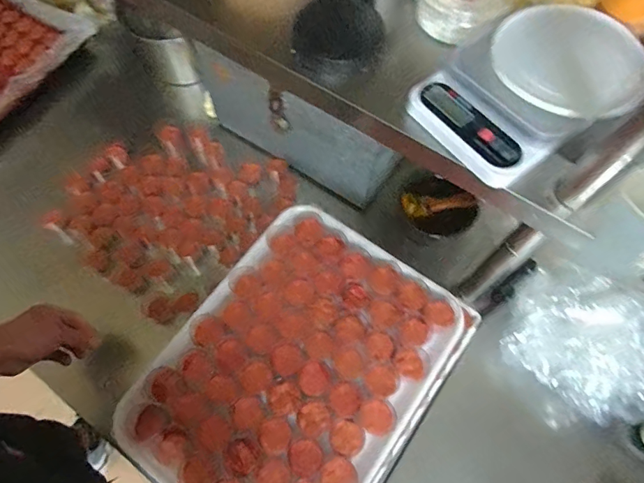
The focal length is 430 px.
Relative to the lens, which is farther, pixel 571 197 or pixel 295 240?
pixel 295 240

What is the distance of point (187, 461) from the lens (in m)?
0.520

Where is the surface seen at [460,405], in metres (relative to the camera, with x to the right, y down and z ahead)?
(0.232, 0.275, 0.728)

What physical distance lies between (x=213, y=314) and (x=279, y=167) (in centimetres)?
33.3

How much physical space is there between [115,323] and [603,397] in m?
0.733

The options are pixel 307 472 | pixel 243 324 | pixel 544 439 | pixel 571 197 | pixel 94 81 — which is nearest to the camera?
pixel 571 197

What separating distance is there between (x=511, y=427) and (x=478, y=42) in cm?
57.0

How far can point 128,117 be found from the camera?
41.23 inches

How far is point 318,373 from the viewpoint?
0.567 meters

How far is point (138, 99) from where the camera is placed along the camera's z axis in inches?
40.92

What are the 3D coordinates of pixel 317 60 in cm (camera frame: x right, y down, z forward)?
(-0.7, -21.8, 52.9)

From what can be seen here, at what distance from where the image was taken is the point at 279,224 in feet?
2.136

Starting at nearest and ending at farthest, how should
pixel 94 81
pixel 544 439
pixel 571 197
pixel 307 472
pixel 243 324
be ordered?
1. pixel 571 197
2. pixel 307 472
3. pixel 243 324
4. pixel 544 439
5. pixel 94 81

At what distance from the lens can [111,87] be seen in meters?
1.003

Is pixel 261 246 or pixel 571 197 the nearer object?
pixel 571 197

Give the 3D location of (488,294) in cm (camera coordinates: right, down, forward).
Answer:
(27.0, 8.7, 71.3)

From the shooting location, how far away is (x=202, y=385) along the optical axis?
55.8 cm

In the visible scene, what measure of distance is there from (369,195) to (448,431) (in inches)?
16.48

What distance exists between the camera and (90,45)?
3.065 ft

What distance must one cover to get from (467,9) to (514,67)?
9.4cm

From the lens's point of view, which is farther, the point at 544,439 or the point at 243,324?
the point at 544,439

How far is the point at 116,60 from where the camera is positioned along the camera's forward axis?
0.978m

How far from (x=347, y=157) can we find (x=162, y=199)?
13.95 inches
